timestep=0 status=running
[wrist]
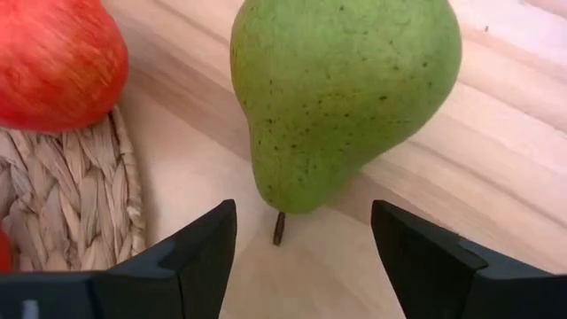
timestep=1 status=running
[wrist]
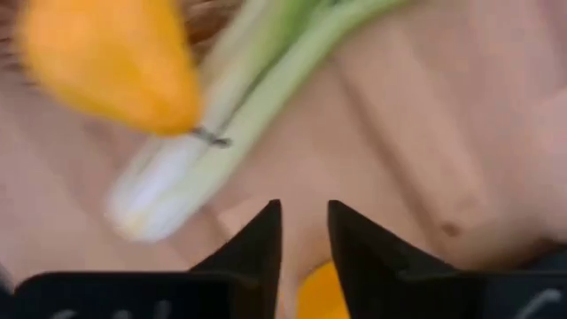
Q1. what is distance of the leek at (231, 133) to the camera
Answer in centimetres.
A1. 21.2 centimetres

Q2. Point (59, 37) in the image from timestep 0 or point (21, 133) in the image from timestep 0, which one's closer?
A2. Point (59, 37) in the image from timestep 0

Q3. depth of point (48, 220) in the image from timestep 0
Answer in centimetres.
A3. 14.8 centimetres

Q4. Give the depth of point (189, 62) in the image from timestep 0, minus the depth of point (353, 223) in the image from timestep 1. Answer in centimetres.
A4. 8.4 centimetres

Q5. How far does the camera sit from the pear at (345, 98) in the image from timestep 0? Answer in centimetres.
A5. 8.0 centimetres

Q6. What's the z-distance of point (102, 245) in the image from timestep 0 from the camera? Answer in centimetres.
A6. 14.2 centimetres

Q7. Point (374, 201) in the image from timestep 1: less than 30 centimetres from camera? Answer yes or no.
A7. Yes

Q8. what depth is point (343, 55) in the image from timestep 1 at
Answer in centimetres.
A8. 19.8 centimetres

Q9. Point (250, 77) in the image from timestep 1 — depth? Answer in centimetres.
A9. 20.3 centimetres

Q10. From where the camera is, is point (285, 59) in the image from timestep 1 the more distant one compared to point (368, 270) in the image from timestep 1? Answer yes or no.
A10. Yes

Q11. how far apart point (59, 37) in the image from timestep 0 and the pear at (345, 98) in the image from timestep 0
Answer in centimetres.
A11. 10.7 centimetres

